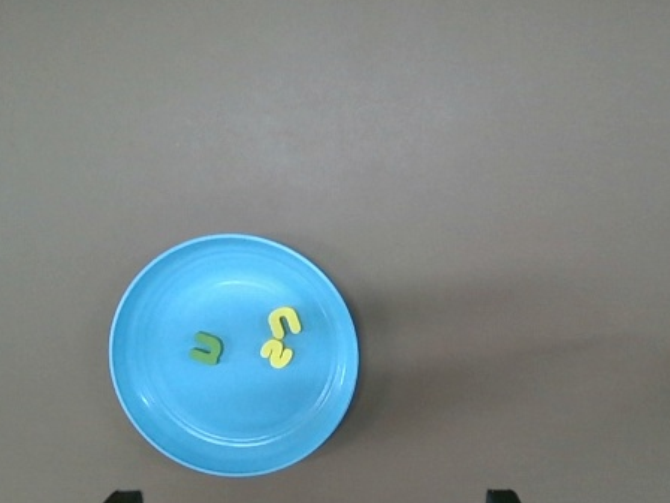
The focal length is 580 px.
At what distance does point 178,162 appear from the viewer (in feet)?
1.54

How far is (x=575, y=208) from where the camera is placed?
46.8 cm

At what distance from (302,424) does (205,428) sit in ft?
0.27

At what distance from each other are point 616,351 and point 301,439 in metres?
0.28

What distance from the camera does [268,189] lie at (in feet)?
1.54

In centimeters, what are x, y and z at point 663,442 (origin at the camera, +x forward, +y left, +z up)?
(48.3, -28.5, -16.5)

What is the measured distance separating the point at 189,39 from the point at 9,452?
0.38m

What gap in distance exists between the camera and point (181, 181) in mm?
471

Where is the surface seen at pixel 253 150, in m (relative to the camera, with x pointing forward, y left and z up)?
(0.469, 0.064, 0.080)

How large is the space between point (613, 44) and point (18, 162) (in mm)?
482

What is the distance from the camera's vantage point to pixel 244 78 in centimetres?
46.4

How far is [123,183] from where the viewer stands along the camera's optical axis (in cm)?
47.2

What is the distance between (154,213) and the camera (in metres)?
0.47

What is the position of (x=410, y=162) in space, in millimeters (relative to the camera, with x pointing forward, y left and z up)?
(467, -61, 71)

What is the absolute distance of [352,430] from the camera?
0.48 meters

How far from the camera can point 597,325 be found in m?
0.48

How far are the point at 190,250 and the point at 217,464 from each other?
0.18 m

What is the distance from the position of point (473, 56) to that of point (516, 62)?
0.04m
